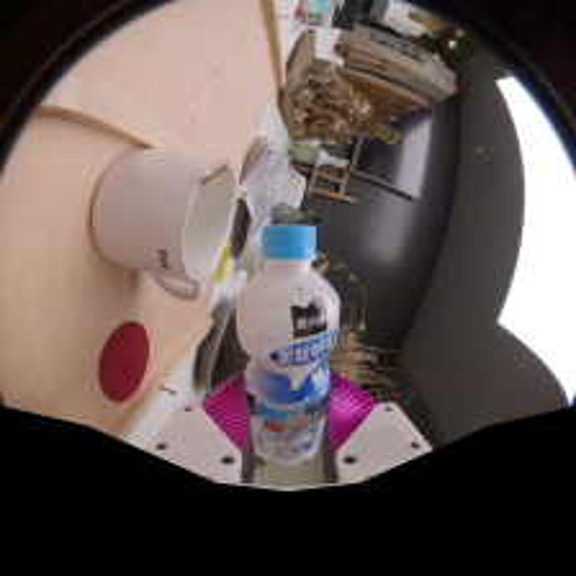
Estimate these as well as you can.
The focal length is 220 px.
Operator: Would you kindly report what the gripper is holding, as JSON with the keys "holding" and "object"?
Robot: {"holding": true, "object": "plastic bottle with a blue cap"}
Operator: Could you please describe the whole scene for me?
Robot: This is a wide fisheye view, turned on its side, of a gripper with magenta fingers around a bottle. A white mug and a round red item are on a light wooden surface nearby. Dried plants, assorted items and dark grey walls can be seen in the background.
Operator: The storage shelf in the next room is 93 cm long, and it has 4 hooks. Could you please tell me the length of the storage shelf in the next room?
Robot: 93 cm
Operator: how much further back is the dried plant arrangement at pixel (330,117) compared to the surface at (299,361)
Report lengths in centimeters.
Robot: 41.5 centimetres
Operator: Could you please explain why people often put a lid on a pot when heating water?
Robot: A lid keeps heat and steam in, so the water boils sooner and less energy is used.
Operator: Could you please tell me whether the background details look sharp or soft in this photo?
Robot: The background details look rather soft, as the image has a low resolution.
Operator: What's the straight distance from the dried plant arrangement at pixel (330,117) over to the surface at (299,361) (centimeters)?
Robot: 68.5 centimetres
